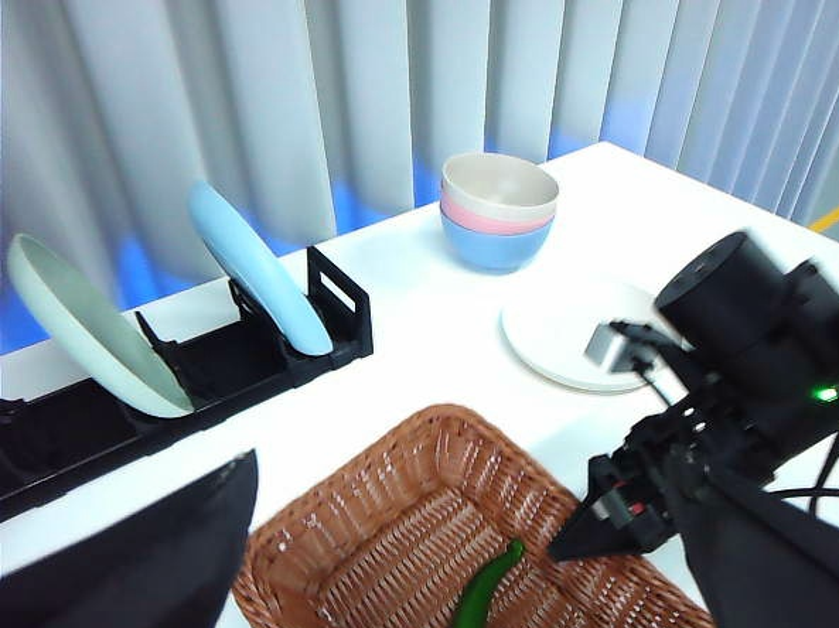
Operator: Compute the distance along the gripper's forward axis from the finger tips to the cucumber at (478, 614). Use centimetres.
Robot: 24.0 centimetres
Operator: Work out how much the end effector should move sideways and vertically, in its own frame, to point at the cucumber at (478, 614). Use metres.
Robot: right: 0.011 metres; down: 0.266 metres
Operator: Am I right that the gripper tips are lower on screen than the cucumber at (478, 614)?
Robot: no
